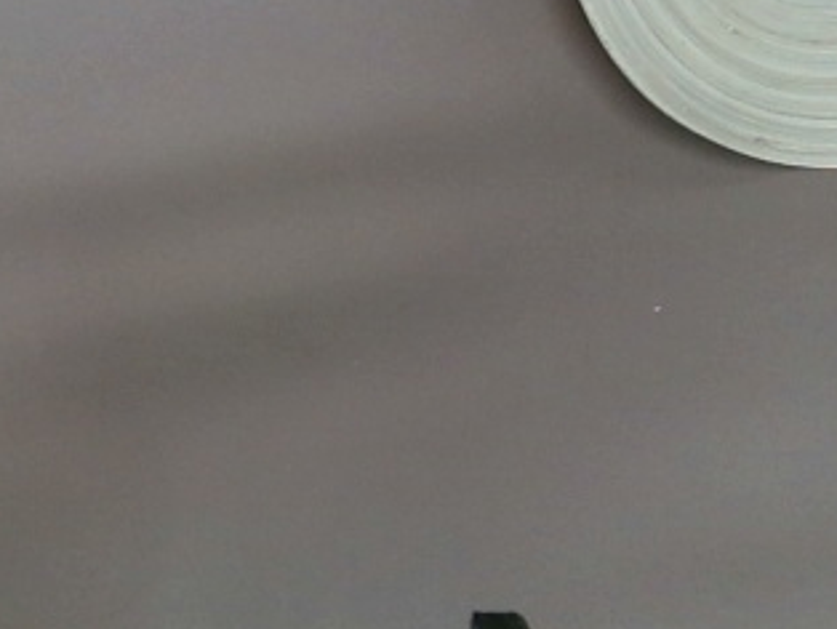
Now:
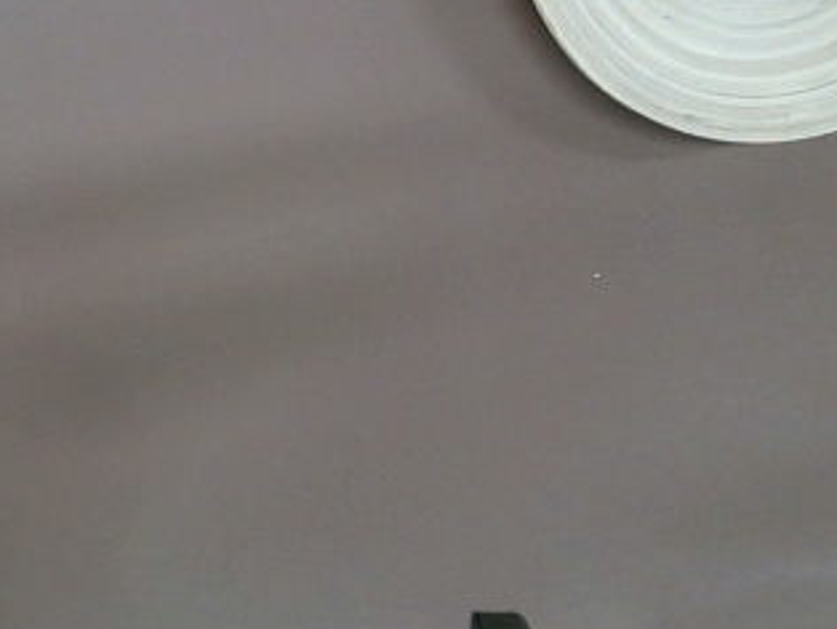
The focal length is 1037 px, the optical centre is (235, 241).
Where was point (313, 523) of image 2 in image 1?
[352, 567]
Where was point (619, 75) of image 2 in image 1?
[681, 96]
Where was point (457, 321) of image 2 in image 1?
[505, 356]
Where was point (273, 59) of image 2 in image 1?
[307, 80]
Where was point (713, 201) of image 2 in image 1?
[786, 229]
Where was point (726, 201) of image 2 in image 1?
[801, 229]
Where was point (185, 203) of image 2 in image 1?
[214, 232]
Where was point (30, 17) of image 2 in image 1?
[51, 37]
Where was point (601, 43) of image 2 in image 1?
[662, 61]
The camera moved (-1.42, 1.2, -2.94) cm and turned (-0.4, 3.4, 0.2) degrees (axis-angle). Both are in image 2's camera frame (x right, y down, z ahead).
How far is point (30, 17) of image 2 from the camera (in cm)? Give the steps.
Same point in image 1: (51, 37)
Lens distortion: small
With the camera's turn undone = (51, 37) rotated by (0.4, -3.4, -0.2) degrees = (-14, 28)
Parallax in x = -14 - 30 = -44 px
Pixels from centre = -14 - 235 = -249 px
Depth = (focal length × move right - pixels from centre × move ahead) / parallax = (1037 × (-1.42) - (-249) × (-2.94)) / (-44) = (-1472.54 - 732.06) / (-44) = -2204.6 / (-44) = 50.1 cm
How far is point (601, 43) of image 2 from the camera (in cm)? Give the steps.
Same point in image 1: (662, 61)
Lens distortion: small
With the camera's turn undone = (662, 61) rotated by (0.4, -3.4, -0.2) degrees = (592, 56)
Parallax in y = 56 - 43 = 13 px
Pixels from centre = 56 - 241 = -185 px
Depth = (focal length × move down - pixels from centre × move ahead) / parallax = (1037 × 1.2 - (-185) × (-2.94)) / 13 = (1244.4 - 543.9) / 13 = 700.5 / 13 = 53.9 cm
